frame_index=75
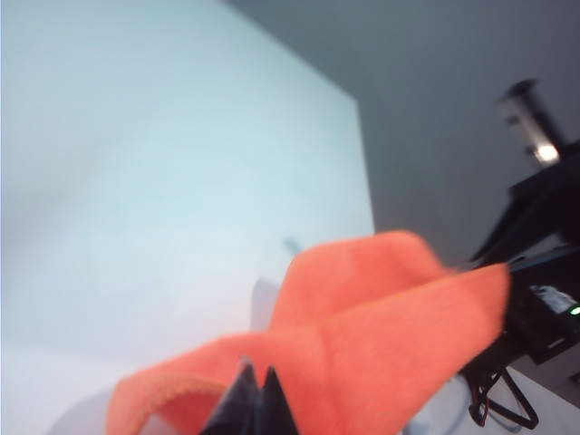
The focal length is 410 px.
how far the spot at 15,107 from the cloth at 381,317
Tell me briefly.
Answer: Roughly 27.0 cm in a straight line.
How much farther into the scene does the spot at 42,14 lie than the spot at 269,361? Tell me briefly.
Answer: By about 19.0 cm.
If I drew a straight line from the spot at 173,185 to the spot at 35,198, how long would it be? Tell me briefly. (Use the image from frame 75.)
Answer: roughly 10.1 cm
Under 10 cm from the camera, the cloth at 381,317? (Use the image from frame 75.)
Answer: no
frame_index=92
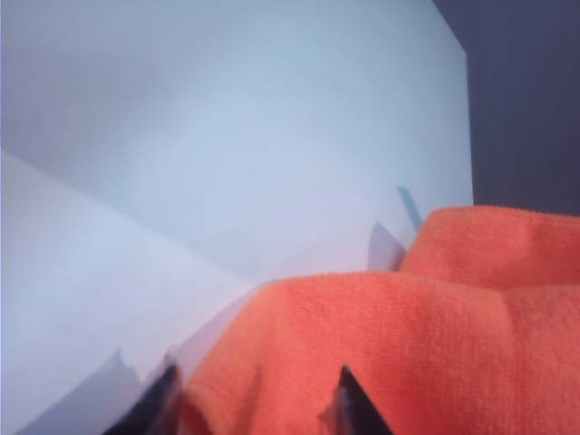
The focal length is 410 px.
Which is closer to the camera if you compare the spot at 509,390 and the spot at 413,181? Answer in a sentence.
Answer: That's the spot at 509,390.
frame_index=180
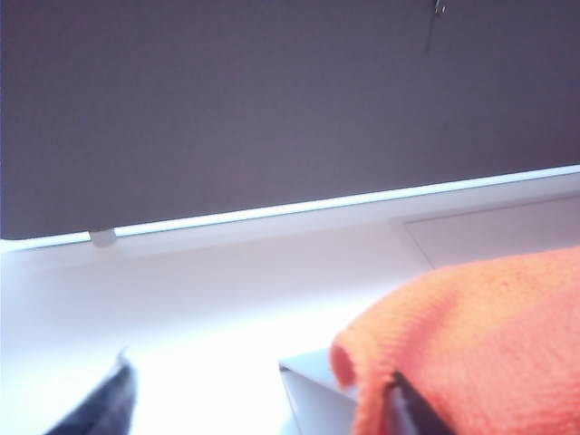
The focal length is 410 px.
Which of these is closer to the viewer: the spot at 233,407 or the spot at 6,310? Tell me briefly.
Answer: The spot at 233,407, I think.
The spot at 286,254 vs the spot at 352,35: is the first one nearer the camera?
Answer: no
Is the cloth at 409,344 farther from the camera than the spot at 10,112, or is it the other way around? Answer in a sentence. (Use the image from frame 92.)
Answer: The cloth at 409,344 is further.
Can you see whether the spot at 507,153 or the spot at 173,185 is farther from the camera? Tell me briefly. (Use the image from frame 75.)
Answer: Probably the spot at 507,153.
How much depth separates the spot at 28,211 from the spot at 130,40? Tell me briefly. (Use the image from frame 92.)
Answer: by 5.4 cm
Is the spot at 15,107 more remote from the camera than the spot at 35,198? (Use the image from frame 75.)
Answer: yes
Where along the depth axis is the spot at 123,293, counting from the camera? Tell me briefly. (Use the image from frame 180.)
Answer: 38.0 cm, roughly.
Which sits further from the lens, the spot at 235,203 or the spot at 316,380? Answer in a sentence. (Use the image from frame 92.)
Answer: The spot at 235,203 is farther.
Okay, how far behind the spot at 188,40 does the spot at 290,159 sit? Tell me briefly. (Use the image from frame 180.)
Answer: 9.6 cm, approximately.
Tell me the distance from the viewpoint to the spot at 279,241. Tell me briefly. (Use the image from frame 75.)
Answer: Approximately 35.8 cm.
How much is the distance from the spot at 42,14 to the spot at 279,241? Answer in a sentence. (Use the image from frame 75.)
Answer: I get 30.0 cm.
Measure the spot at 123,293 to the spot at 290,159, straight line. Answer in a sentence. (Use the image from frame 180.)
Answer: I get 20.1 cm.
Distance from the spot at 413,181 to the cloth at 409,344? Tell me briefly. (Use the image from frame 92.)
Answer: Estimated: 21.3 cm.
